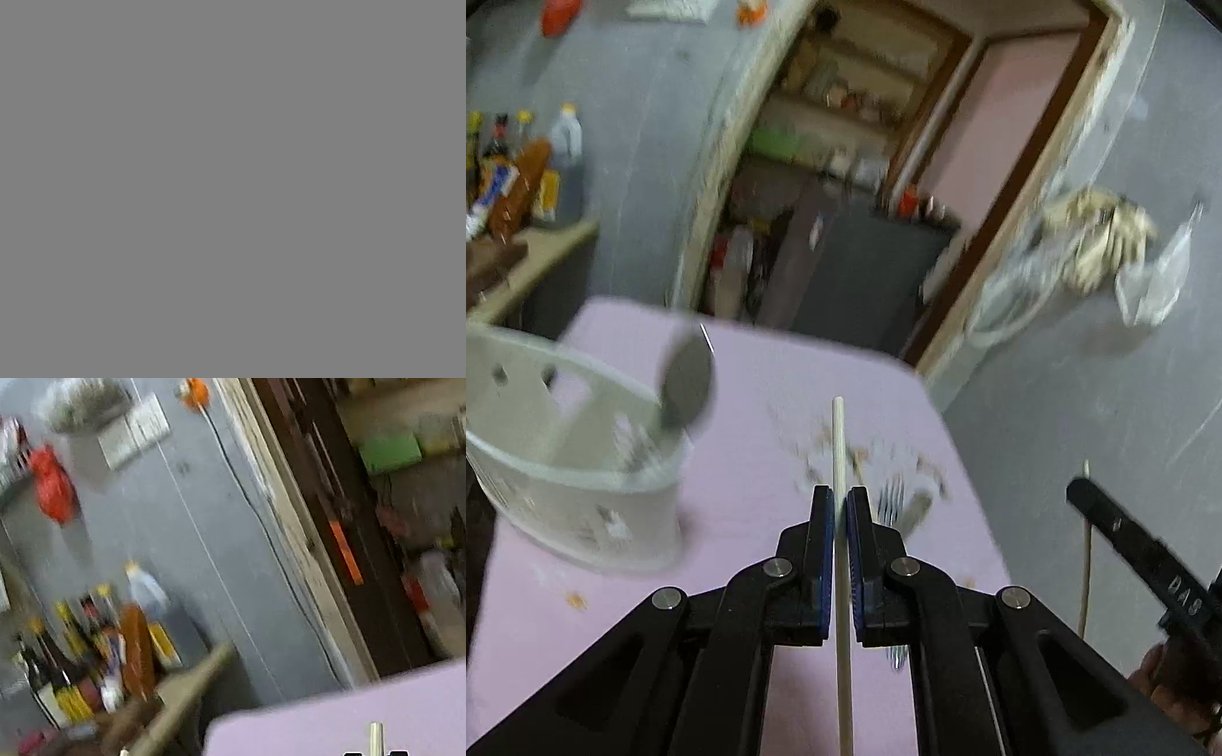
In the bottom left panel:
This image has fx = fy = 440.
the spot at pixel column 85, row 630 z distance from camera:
1.08 metres
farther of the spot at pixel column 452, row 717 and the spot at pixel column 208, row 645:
the spot at pixel column 208, row 645
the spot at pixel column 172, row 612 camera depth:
0.89 metres
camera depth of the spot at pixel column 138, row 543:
0.96 metres
